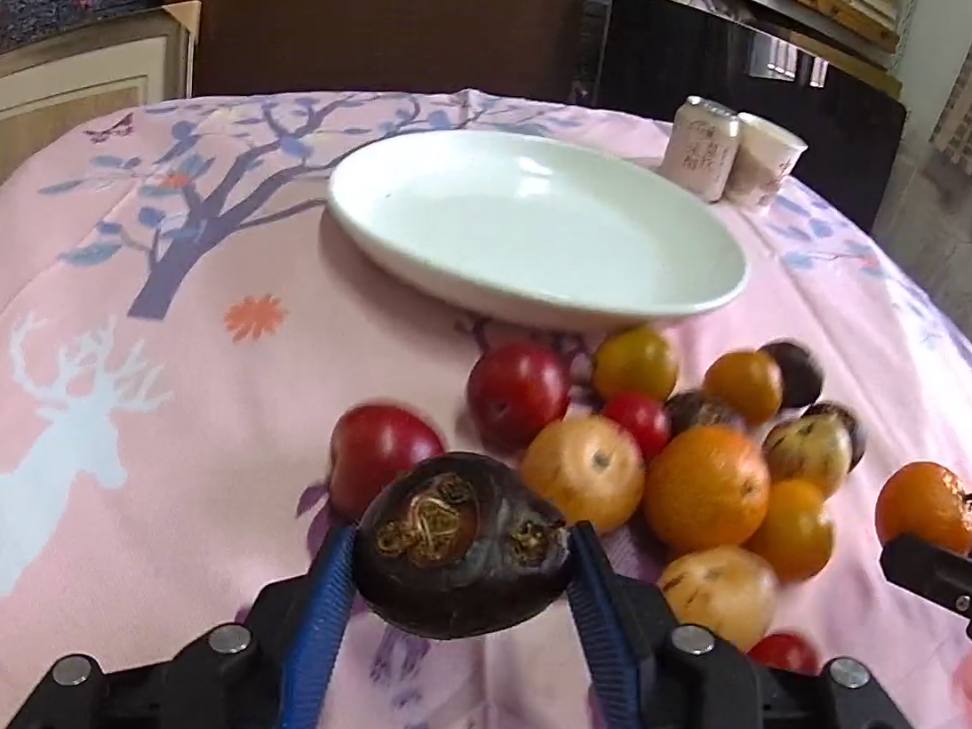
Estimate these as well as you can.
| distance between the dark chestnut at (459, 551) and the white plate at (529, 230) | 0.281 metres. |
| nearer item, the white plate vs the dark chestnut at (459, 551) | The dark chestnut. |
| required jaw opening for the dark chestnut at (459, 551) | 0.045 metres. |
